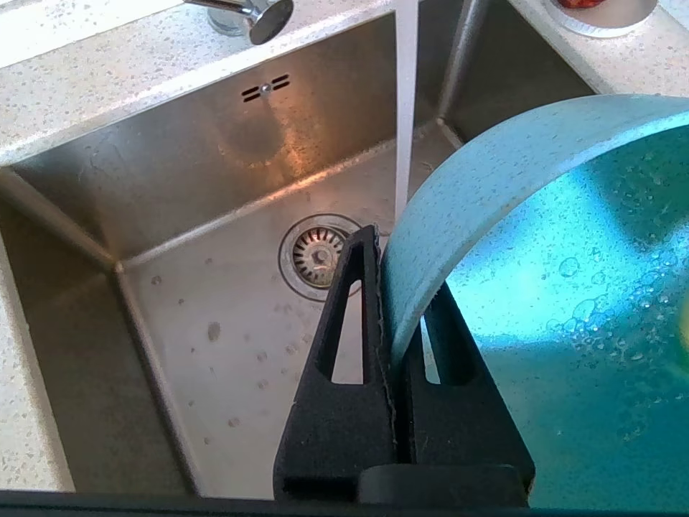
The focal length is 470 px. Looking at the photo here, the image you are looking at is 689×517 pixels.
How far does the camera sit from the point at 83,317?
411 mm

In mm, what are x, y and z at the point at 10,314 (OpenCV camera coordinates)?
(-240, 40, 326)

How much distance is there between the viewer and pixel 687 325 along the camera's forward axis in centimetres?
13.9

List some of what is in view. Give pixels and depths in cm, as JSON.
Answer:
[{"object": "sink", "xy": [176, 237], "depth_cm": 56.1}]

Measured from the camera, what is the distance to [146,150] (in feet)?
1.44

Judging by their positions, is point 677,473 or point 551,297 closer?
point 677,473

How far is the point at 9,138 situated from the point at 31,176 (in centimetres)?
3.4

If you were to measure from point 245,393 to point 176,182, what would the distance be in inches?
9.44

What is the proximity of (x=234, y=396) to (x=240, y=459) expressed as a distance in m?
0.07

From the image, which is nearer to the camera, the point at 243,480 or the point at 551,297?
the point at 551,297

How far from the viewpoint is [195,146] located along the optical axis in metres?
0.47

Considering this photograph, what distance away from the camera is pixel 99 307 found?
0.45 m

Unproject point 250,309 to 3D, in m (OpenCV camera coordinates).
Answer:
(-0.109, 0.060, 0.543)

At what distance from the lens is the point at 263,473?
47.8 cm

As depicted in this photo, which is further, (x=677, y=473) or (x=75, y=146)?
(x=75, y=146)

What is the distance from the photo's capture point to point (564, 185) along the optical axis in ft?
0.46

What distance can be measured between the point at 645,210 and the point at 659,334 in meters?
0.04

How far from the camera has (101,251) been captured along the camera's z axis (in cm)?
50.8
